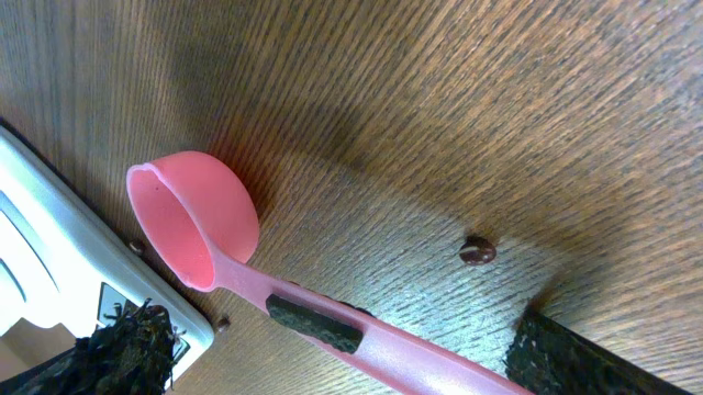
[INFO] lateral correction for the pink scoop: Left 46 mm.
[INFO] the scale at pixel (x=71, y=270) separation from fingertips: 176 mm.
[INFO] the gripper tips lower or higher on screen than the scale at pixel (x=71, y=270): Lower.
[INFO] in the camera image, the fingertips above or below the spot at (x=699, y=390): Above.
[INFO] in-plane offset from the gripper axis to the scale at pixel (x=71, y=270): Left 149 mm; down 44 mm.
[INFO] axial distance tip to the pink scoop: 22 mm.
